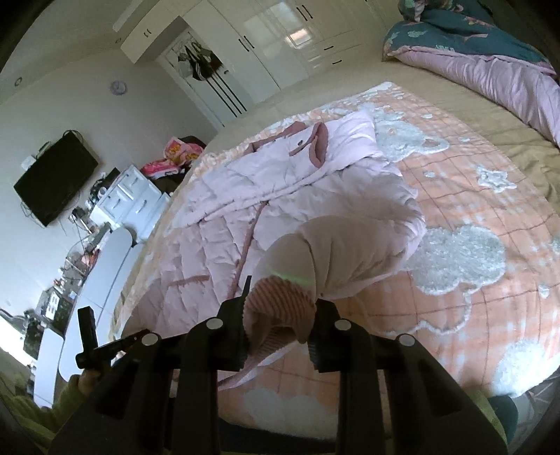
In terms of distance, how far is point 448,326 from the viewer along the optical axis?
0.456 ft

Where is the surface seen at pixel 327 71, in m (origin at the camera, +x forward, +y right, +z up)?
(1.278, 0.368, 1.203)

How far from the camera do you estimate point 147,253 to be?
0.722m

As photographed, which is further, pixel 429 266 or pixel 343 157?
pixel 343 157

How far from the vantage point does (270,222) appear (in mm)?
375

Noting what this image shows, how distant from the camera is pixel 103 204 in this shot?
47.84 inches

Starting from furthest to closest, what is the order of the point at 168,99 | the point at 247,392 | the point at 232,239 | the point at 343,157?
the point at 168,99 > the point at 232,239 > the point at 343,157 > the point at 247,392

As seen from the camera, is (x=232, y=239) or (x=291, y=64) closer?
(x=232, y=239)

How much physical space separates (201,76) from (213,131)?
3.377 feet

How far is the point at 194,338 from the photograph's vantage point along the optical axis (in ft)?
0.214

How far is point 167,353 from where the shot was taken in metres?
0.062

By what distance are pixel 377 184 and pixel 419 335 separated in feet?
0.671

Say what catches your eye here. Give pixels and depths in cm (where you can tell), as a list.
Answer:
- television [53,179]
- ribbed cuff [280,308]: 7.8 cm

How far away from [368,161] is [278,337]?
31.5cm

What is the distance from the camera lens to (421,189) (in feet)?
0.851

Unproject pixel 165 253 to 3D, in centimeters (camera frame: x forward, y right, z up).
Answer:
(62.0, -36.5, -7.8)

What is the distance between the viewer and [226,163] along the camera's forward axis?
33.97 inches

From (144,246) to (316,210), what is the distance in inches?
33.99
